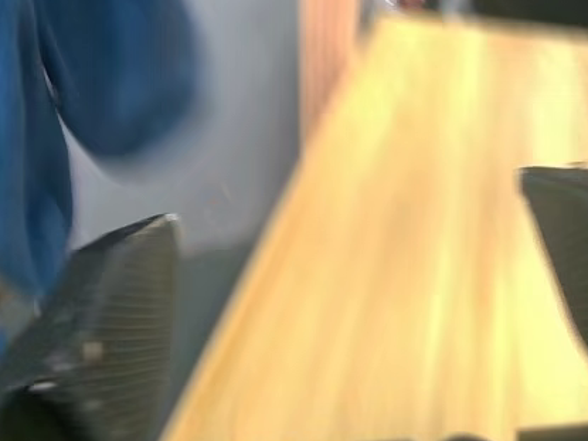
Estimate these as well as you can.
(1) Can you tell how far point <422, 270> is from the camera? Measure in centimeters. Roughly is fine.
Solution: 24
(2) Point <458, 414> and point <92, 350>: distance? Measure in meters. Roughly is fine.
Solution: 0.16
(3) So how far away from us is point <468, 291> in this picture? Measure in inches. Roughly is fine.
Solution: 9
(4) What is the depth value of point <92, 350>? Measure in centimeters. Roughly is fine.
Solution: 7
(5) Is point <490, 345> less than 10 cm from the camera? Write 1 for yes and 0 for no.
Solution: 0
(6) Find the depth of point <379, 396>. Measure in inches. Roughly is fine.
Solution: 8
